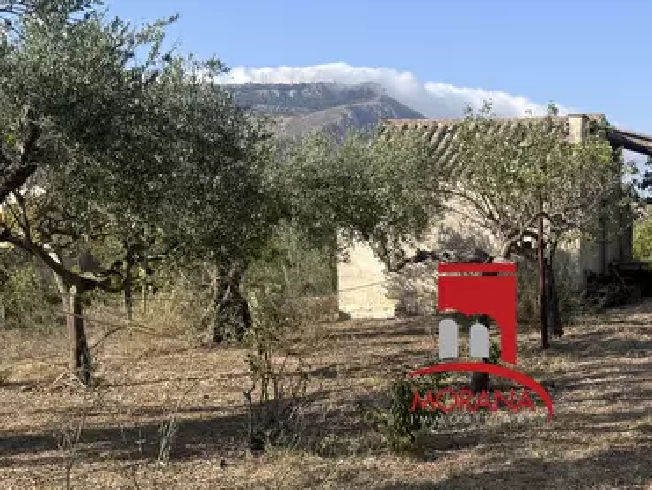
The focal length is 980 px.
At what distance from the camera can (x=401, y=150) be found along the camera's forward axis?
17981mm

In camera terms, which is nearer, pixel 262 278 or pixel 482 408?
pixel 482 408

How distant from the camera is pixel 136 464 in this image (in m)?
7.48

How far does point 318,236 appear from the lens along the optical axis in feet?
54.5

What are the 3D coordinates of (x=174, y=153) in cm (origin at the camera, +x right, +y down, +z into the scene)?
(-149, -90, 1041)

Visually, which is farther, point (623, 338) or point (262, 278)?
point (262, 278)

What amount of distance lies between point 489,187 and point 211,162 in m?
5.34

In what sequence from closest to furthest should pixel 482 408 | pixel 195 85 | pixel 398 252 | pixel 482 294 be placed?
1. pixel 482 408
2. pixel 195 85
3. pixel 482 294
4. pixel 398 252

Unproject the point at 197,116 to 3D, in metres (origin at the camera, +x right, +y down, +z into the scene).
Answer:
(-1.38, -1.40, 11.46)

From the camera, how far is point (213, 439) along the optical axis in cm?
867

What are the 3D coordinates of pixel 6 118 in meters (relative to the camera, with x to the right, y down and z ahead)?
(-2.88, -1.13, 9.72)

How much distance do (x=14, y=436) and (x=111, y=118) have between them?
300 centimetres

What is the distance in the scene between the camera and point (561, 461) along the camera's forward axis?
7.19m

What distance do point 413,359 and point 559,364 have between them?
205 centimetres

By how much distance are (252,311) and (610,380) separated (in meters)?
6.98

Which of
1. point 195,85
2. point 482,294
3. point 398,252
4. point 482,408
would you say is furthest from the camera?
point 398,252

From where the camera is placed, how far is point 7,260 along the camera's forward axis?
17577mm

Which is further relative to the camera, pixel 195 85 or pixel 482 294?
pixel 482 294

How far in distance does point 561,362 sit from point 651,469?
5715 millimetres

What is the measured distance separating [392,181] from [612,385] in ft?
23.9

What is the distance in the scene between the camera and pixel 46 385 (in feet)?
40.1

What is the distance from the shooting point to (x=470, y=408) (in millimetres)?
9416

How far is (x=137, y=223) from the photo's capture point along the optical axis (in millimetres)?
11109
